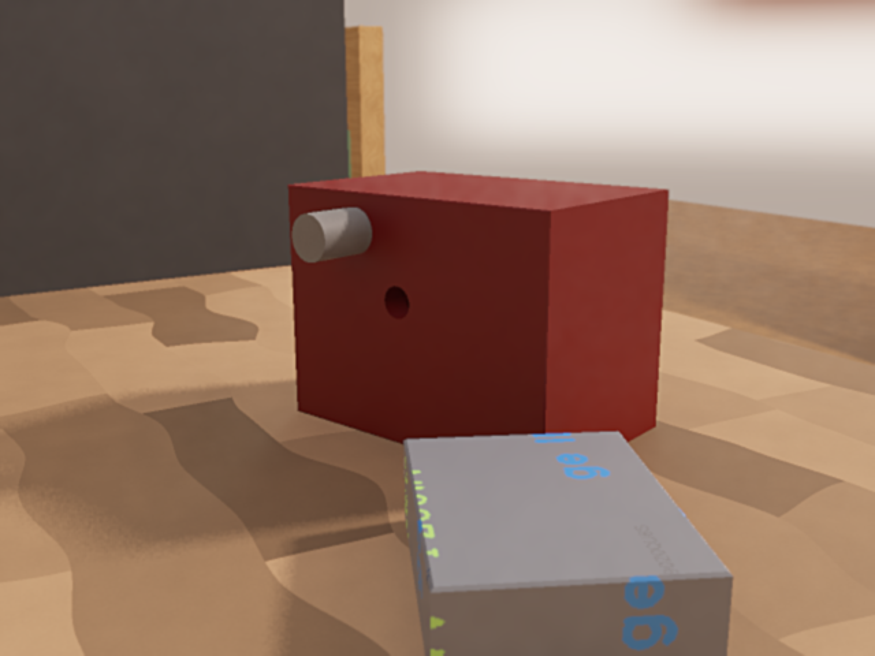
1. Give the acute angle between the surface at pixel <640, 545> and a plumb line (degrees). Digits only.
90
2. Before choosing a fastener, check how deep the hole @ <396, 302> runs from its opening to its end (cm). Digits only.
1
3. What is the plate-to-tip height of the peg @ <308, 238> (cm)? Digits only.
2
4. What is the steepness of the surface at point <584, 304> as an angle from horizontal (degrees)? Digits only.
90
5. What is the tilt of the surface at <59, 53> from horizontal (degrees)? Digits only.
90
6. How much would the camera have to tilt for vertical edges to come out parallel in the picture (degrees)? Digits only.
14
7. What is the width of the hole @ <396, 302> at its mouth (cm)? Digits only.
1
